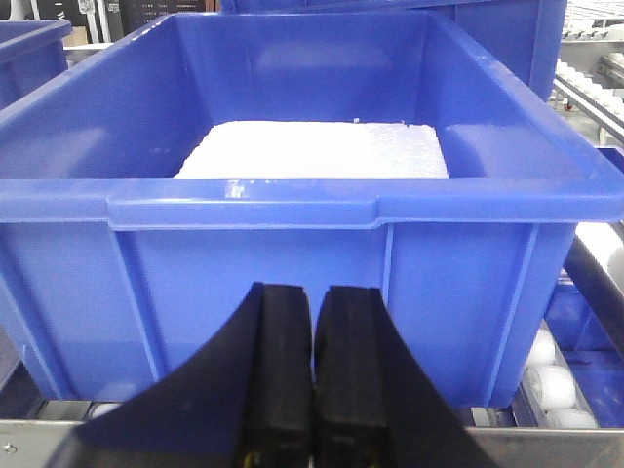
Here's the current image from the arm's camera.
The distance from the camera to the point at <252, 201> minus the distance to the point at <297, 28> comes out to -41 cm.
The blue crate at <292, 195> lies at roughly 21 cm from the camera.
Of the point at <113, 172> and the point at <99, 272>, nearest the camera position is the point at <99, 272>.
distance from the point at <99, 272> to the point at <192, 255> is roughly 5 cm
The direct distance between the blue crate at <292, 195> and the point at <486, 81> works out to 23 cm.
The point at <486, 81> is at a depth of 36 cm.
